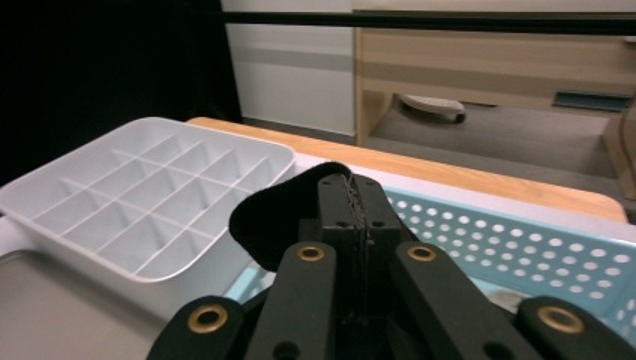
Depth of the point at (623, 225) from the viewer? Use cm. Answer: 38.2 cm
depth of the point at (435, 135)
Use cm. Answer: 176.2 cm
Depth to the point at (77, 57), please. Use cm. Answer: 107.7 cm
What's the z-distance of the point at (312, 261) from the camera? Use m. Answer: 0.067 m
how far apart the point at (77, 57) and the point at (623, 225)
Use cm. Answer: 142.8 cm
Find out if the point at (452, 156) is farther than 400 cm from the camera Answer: nope
